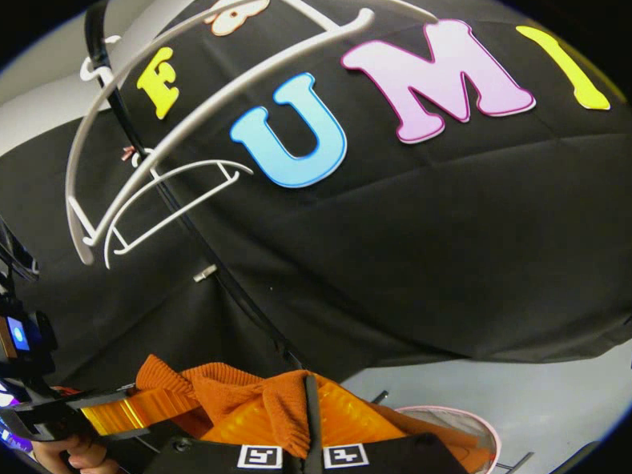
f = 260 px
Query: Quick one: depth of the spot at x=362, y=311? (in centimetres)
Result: The depth is 82.2 cm.
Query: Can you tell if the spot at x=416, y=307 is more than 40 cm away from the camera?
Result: Yes.
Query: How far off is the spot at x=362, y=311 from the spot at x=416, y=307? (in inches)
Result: My estimate is 7.5 in.
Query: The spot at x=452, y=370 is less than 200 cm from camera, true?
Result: Yes.
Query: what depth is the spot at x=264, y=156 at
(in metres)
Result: Looks like 0.687 m.
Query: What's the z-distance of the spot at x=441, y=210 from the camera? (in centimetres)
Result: 55.6 cm from the camera.
